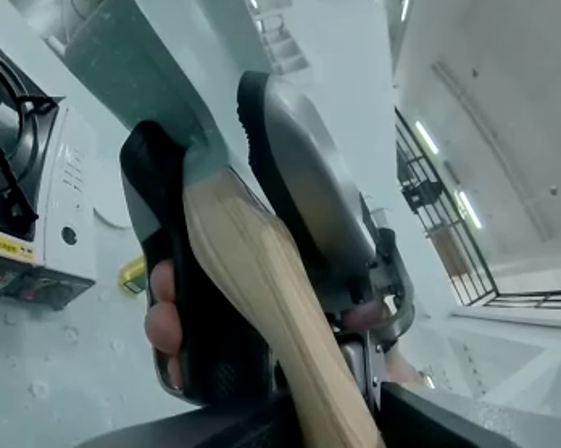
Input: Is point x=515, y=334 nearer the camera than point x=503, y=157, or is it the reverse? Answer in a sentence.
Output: Looking at point x=515, y=334 and point x=503, y=157, the camera sits closer to point x=515, y=334.
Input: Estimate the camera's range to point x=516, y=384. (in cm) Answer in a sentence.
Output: The z-distance from the camera to point x=516, y=384 is 92 cm.
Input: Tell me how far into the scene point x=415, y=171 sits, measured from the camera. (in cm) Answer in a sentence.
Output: The range from the camera to point x=415, y=171 is 418 cm.
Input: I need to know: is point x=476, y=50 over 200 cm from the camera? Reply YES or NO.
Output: YES
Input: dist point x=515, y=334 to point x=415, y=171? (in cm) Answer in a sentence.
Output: The direct distance between point x=515, y=334 and point x=415, y=171 works out to 343 cm.
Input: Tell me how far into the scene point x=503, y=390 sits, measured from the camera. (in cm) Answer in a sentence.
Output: The camera sees point x=503, y=390 at a depth of 95 cm.
